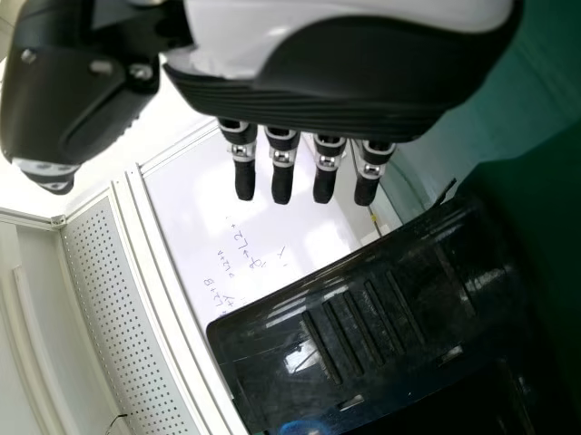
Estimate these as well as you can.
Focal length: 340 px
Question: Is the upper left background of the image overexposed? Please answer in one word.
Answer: Yes

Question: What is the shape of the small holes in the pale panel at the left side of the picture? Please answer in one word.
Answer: Round

Question: Work out how far the spot at x=363, y=326 is from the camera's viewpoint. Roughly is fine.
Answer: Roughly 0.26 m

Question: what is distance between the spot at x=147, y=263 and the spot at x=363, y=326
Roughly is fine.
Answer: Roughly 0.74 m

Question: Is the spot at x=24, y=310 farther from the camera than the spot at x=497, y=269, or is it the other way around?
Answer: The spot at x=24, y=310

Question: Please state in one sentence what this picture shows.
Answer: The picture shows a black and white robotic hand with its fingers extended above a glossy black object with ridges, with a whiteboard bearing handwriting and a perforated panel in the background.

Question: Between the spot at x=281, y=294 and the spot at x=24, y=310, what's the distance? Roughly is fine.
Answer: Roughly 0.82 m

